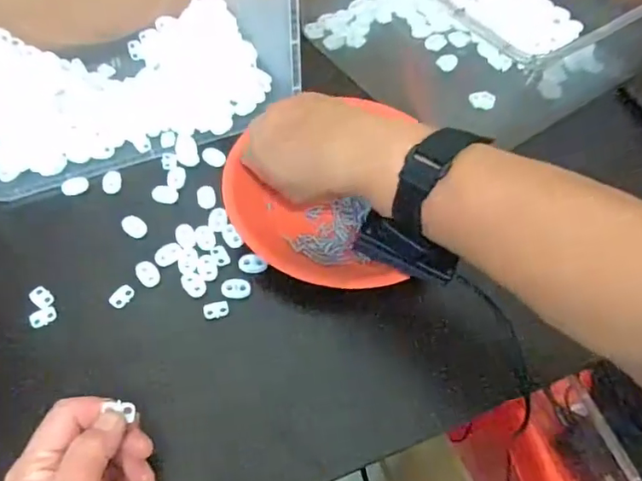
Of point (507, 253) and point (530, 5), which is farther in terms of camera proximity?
point (530, 5)

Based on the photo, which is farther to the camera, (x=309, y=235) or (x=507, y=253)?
(x=309, y=235)

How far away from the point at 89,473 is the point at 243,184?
248mm

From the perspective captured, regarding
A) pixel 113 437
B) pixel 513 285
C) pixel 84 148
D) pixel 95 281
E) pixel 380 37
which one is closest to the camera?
pixel 113 437

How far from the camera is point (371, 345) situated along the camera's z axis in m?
0.39

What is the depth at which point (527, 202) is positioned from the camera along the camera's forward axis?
317mm

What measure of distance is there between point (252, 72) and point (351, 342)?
0.29 m

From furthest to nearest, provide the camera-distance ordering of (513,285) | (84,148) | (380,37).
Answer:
1. (380,37)
2. (84,148)
3. (513,285)

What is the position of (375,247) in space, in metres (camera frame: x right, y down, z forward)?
(0.038, 0.005, 0.372)

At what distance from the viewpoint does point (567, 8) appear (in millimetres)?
604

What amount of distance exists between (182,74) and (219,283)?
237mm

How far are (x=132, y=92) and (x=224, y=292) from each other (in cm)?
23.7

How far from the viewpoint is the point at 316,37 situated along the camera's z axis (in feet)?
1.85

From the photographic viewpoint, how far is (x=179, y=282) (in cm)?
39.9

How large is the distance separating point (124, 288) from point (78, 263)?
0.05 meters

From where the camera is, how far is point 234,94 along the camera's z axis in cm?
49.8

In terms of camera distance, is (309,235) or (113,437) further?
(309,235)

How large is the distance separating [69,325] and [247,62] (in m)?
0.31

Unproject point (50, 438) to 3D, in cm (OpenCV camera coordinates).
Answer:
(-14.6, 10.8, 26.4)

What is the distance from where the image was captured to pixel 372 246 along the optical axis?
0.37 meters

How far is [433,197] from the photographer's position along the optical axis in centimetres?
32.9

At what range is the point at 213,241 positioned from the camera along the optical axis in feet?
1.38

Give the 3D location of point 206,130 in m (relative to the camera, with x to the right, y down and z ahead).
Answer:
(-0.106, -0.101, 0.475)
